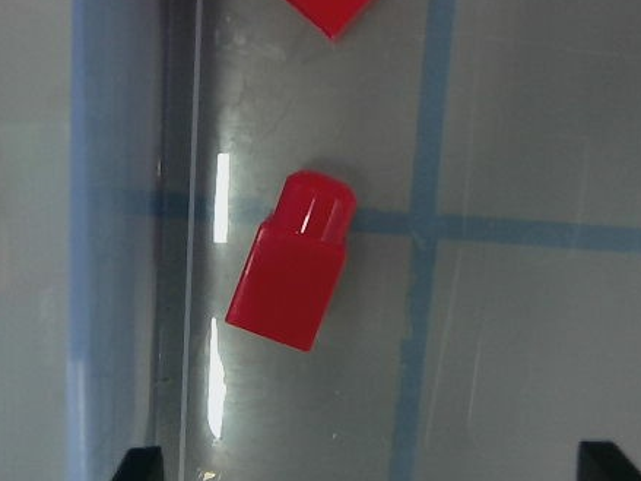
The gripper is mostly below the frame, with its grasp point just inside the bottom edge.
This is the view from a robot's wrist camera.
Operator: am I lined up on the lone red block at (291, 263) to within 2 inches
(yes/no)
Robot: Yes
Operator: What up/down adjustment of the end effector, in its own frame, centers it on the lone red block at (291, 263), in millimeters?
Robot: Up: 35 millimeters
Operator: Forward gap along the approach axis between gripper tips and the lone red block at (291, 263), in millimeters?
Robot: 69 millimeters
